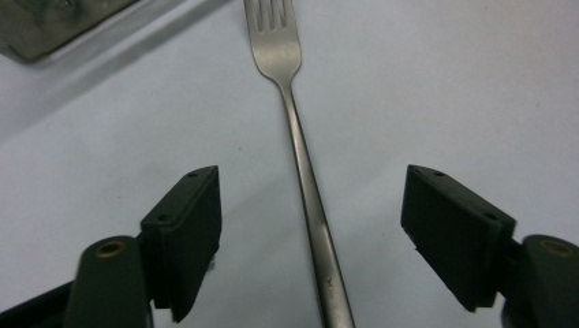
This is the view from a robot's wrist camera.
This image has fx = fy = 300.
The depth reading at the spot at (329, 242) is 5.3 in.
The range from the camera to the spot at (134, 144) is 5.4 in.
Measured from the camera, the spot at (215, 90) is 5.6 in away.
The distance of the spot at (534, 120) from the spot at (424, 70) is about 2.4 in.
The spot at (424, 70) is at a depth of 5.8 in.
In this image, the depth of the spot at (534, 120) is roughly 5.7 in.
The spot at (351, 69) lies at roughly 5.8 in from the camera.
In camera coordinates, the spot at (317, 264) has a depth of 5.2 in.
